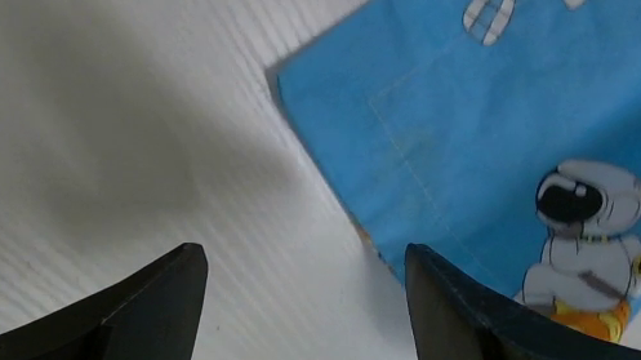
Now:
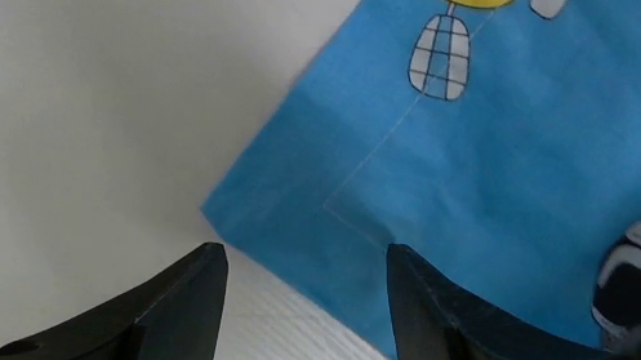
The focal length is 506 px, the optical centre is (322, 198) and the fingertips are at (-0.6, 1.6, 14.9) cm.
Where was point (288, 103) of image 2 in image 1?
[374, 2]
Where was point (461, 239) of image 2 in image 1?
[456, 153]
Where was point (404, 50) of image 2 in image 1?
out of view
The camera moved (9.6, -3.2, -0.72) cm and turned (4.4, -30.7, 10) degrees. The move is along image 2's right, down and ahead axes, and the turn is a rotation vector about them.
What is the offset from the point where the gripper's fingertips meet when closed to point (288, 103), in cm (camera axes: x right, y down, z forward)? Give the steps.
In image 1: (374, 2)
Lens distortion: small
Corrected for the turn = (374, 2) rotated by (-4.4, 30.7, -10) degrees = (646, -23)
Shift in x = 646 - 288 = 358 px
Pixels from centre = 646 - 322 = 324 px
Depth = (focal length * move right - pixels from centre * move ahead) / shift = (506 * 9.6 - 324 * (-0.72)) / 358 = (4857.6 - (-233.28)) / 358 = 5090.88 / 358 = 14.2 cm
Right of the camera = (x - centre x) * depth / focal length = (288 - 322) * 14.2 / 506 = -1.0 cm
Down from the camera = (y - centre y) * depth / focal length = (103 - 198) * 14.2 / 506 = -2.7 cm
Offset = (right, down, depth) - fingertips = (-1.0, -2.7, 14.2) - (-0.6, 1.6, 14.9) = (-0.4, -4.3, -0.7) cm
If I closed now, would that point be between the fingertips? no
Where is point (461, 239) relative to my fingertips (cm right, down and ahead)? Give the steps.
In image 1: (456, 153)
Lens distortion: small
Corrected for the turn = (456, 153) rotated by (-4.4, 30.7, -10) degrees = (821, 123)
Shift in x = 821 - 461 = 360 px
Pixels from centre = 821 - 322 = 499 px
Depth = (focal length * move right - pixels from centre * move ahead) / shift = (506 * 9.6 - 499 * (-0.72)) / 360 = (4857.6 - (-359.28)) / 360 = 5216.88 / 360 = 14.5 cm
Right of the camera = (x - centre x) * depth / focal length = (461 - 322) * 14.5 / 506 = 4.0 cm
Down from the camera = (y - centre y) * depth / focal length = (239 - 198) * 14.5 / 506 = 1.2 cm
Offset = (right, down, depth) - fingertips = (4.0, 1.2, 14.5) - (-0.6, 1.6, 14.9) = (4.6, -0.4, -0.4) cm
If I closed now, would that point be between the fingertips? maybe
